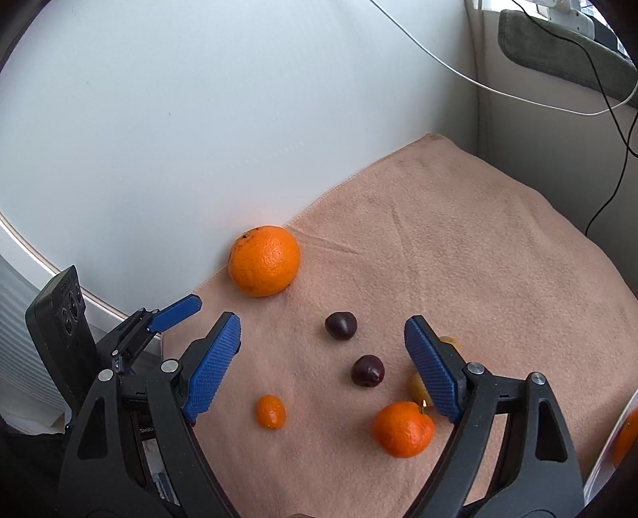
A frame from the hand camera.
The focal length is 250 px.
Suppose you tipped the photo onto its side so its top edge faced right. Which of the dark plum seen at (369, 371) or the large orange seen at (264, 259) would sit nearer the right edge? -> The large orange
If a label said the dark plum is longer than the large orange seen at (264, 259), would the label be inaccurate? -> Yes
If the dark plum and the large orange seen at (264, 259) were swept leftward together in the camera's view, which of the dark plum or the large orange seen at (264, 259) would be at the back, liable to be bumped from behind? -> The dark plum
In a pixel editor, which arrow, left or right, would you hold to drag a marker placed on the large orange seen at (264, 259) over to the dark plum? -> Right
If you rotated this photo by 180 degrees, would the dark plum be the higher of the two, compared with the large orange seen at (264, 259)? -> Yes
